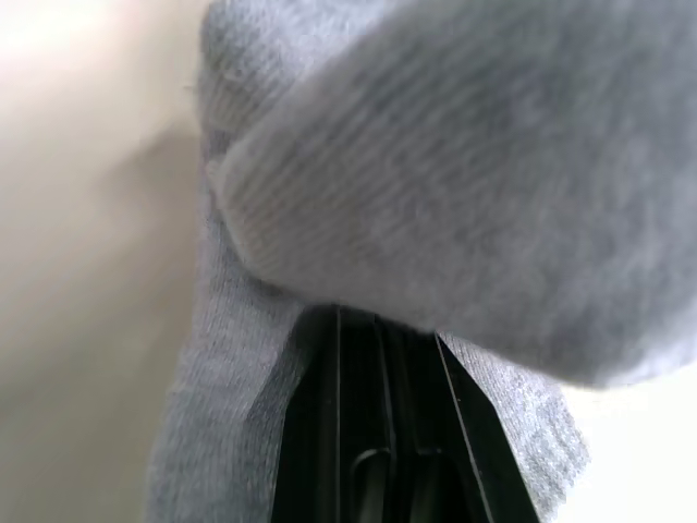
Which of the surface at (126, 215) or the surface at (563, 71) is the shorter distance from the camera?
surface at (563, 71)
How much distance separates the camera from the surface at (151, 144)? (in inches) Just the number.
3.6
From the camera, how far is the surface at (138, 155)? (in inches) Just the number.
3.6
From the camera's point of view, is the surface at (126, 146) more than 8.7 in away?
no
